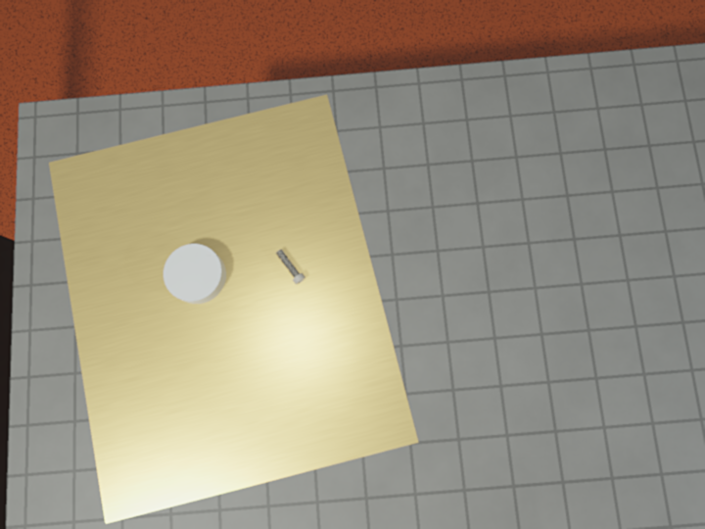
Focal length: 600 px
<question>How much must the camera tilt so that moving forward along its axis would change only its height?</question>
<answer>11°</answer>
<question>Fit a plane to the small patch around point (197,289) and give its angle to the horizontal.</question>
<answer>0°</answer>
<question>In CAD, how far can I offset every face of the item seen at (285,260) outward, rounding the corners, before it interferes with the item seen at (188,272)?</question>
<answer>5.2 cm</answer>
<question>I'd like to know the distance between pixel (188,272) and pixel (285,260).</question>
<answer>9.3 cm</answer>
